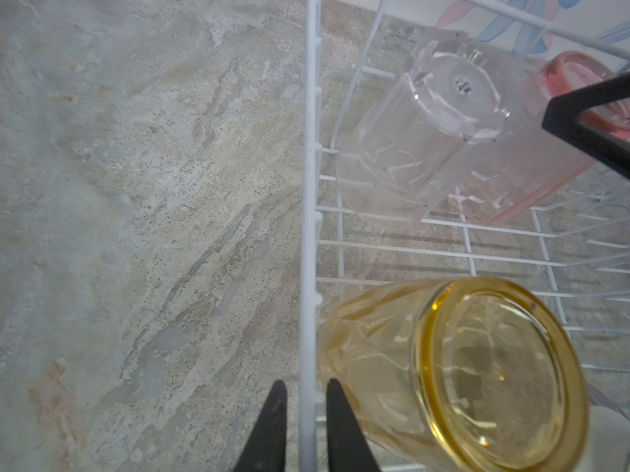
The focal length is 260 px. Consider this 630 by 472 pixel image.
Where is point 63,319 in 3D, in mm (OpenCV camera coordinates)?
(-151, 47, 152)

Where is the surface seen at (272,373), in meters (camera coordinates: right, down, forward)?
(-0.028, 0.085, 0.173)

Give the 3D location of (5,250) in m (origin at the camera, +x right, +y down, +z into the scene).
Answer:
(-0.190, 0.008, 0.156)

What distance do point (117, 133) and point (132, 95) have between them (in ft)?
0.12

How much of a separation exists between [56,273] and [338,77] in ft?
0.92

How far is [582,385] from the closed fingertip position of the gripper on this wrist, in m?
0.10

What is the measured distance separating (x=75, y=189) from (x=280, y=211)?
14.2 centimetres

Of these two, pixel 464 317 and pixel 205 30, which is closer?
pixel 464 317

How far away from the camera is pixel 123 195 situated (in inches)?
7.25

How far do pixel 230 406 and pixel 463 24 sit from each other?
0.51m

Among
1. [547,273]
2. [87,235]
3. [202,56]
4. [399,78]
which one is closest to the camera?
[399,78]

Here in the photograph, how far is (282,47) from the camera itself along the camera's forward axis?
0.27 metres

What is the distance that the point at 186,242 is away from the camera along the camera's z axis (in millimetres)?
185

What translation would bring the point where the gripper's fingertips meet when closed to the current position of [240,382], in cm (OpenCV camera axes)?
(-4.4, 3.5, 7.4)

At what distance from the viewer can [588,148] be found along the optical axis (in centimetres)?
13.9

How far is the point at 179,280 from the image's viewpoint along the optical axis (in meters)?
0.18

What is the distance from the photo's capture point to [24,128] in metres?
0.18

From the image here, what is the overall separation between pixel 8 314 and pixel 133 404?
8.8 cm

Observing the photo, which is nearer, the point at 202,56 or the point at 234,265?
the point at 234,265

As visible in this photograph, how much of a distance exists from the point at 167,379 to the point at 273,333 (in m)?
0.07

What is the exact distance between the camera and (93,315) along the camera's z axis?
0.16m

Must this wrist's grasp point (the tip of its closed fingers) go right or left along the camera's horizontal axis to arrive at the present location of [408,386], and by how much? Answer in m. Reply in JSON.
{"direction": "right", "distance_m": 0.035}

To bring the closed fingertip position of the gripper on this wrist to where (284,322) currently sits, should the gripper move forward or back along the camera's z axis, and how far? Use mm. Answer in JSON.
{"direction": "forward", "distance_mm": 93}

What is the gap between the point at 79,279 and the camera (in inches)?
6.34

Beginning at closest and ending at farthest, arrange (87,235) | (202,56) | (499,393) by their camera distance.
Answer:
(499,393), (87,235), (202,56)

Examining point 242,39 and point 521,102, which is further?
point 242,39

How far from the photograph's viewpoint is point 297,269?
0.20 m
